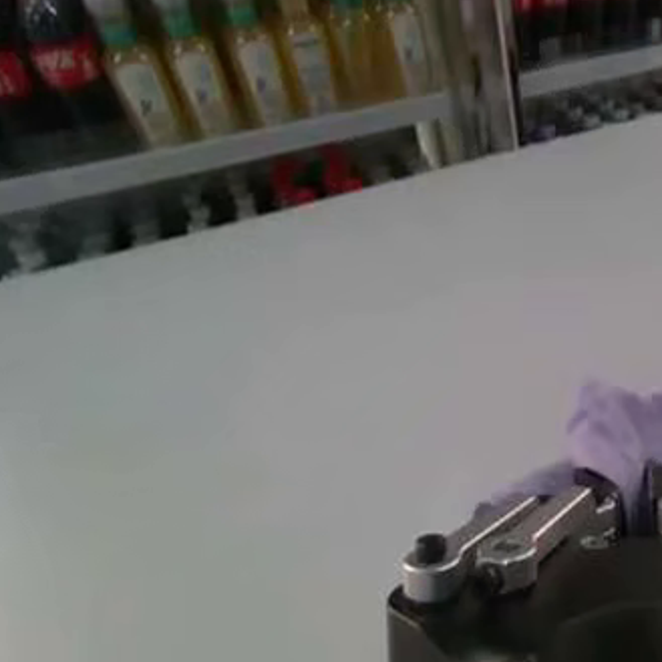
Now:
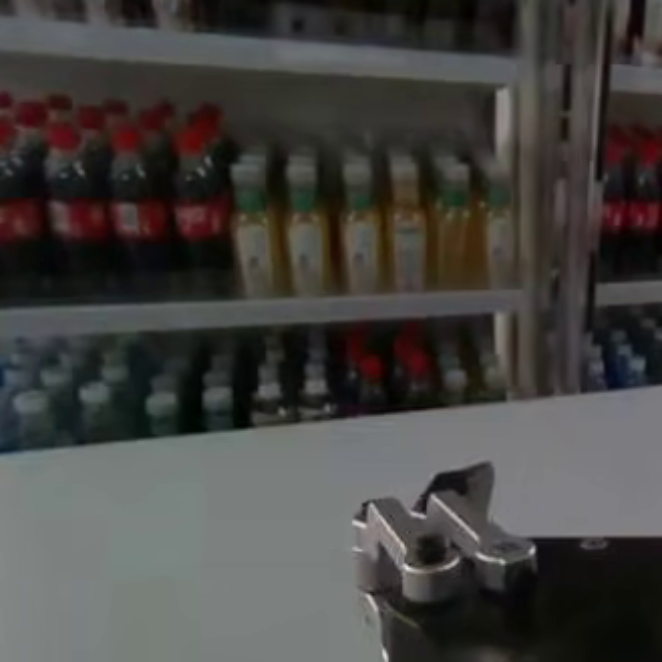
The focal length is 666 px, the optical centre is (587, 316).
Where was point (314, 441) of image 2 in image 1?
[280, 231]
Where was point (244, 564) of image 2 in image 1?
[251, 329]
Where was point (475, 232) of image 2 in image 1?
[379, 35]
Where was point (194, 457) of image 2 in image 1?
[162, 264]
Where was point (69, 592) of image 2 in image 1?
[89, 379]
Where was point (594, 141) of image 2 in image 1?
out of view
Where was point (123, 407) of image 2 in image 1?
hidden
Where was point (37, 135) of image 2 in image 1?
out of view
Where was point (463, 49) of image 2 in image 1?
out of view
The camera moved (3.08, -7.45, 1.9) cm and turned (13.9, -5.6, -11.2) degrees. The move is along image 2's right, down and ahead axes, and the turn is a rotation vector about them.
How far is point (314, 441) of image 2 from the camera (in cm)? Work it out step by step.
Same point in image 1: (280, 231)
Lens distortion: small
Corrected for the turn = (280, 231) rotated by (-13.9, 5.6, 11.2) degrees = (364, 343)
Shift in y = 343 - 441 = -98 px
Pixels from centre = 343 - 316 = 27 px
Depth = (focal length * move down - pixels from centre * move ahead) / shift = (666 * (-7.45) - 27 * 1.9) / (-98) = (-4961.7 - 51.3) / (-98) = -5013 / (-98) = 51.2 cm
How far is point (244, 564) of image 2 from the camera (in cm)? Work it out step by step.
Same point in image 1: (251, 329)
Lens distortion: small
Corrected for the turn = (251, 329) rotated by (-13.9, 5.6, 11.2) degrees = (311, 430)
Shift in y = 430 - 564 = -134 px
Pixels from centre = 430 - 316 = 114 px
Depth = (focal length * move down - pixels from centre * move ahead) / shift = (666 * (-7.45) - 114 * 1.9) / (-134) = (-4961.7 - 216.6) / (-134) = -5178.3 / (-134) = 38.6 cm
